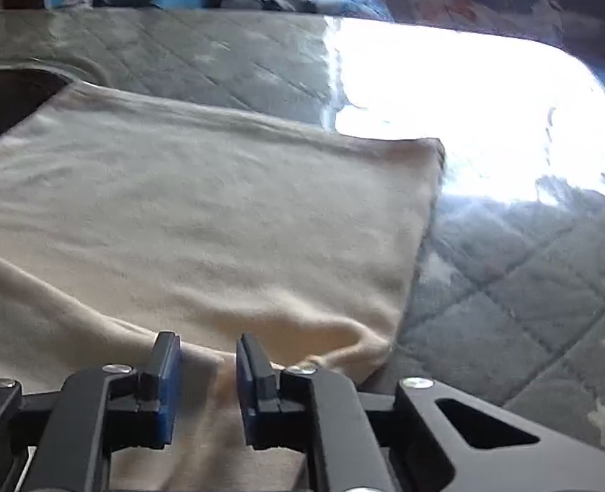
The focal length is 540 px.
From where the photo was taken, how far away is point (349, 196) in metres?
0.284

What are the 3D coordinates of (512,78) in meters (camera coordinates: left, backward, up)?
(-0.209, -0.476, 0.156)

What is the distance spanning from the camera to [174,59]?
467 mm

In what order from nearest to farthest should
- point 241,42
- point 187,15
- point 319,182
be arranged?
point 319,182 → point 241,42 → point 187,15

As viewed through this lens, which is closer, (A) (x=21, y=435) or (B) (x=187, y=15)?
(A) (x=21, y=435)

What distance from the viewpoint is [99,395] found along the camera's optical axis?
3.47 inches

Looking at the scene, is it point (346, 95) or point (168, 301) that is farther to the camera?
point (346, 95)

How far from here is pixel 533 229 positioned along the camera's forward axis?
286mm

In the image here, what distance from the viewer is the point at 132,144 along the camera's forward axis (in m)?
0.318

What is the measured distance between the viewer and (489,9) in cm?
170.7

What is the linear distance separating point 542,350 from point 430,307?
5.6cm

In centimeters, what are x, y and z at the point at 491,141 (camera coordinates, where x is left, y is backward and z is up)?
(-13.9, -36.7, 7.2)

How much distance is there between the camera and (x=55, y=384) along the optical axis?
6.68 inches

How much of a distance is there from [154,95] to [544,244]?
30.4 cm

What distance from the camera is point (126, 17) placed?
0.586 meters

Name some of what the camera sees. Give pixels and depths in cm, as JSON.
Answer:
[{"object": "table", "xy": [567, 258], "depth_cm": 26.7}]

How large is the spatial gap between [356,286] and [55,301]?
0.125 metres

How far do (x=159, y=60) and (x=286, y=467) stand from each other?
1.340 ft
